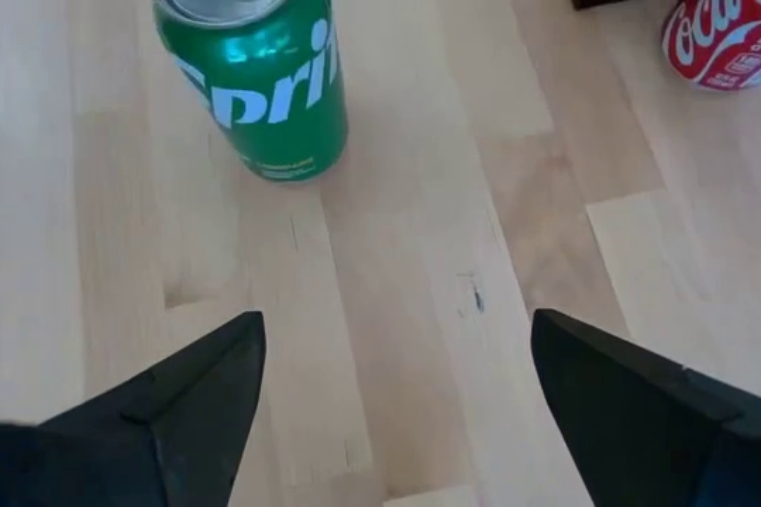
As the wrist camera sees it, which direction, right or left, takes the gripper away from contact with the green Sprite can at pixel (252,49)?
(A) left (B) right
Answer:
(B) right
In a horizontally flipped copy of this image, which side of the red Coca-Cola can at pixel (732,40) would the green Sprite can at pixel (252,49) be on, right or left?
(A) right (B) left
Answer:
(A) right
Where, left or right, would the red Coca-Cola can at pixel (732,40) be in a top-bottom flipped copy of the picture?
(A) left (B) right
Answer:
(B) right
